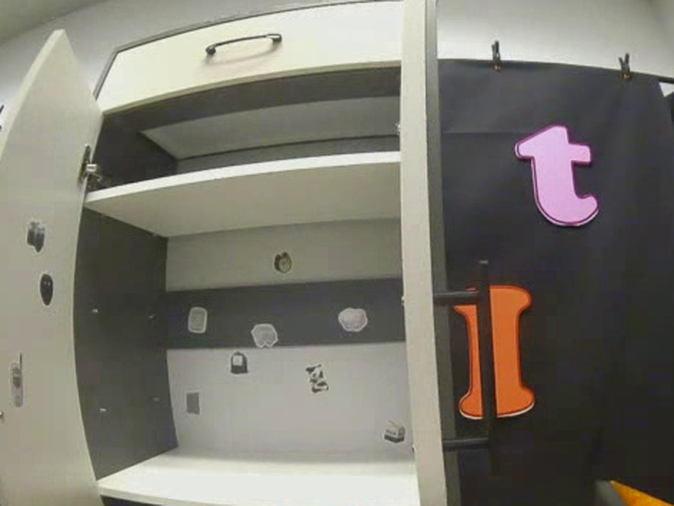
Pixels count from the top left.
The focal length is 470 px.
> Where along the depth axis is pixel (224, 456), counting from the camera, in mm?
Roughly 680 millimeters from the viewpoint.
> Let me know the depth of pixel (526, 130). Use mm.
Approximately 933 millimeters.
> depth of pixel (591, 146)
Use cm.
Depth: 89.3 centimeters.
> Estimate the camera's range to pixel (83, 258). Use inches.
Its depth is about 22.9 inches.
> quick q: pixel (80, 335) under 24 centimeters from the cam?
nope
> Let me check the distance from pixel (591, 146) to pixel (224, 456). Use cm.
It's about 102.3 centimeters.
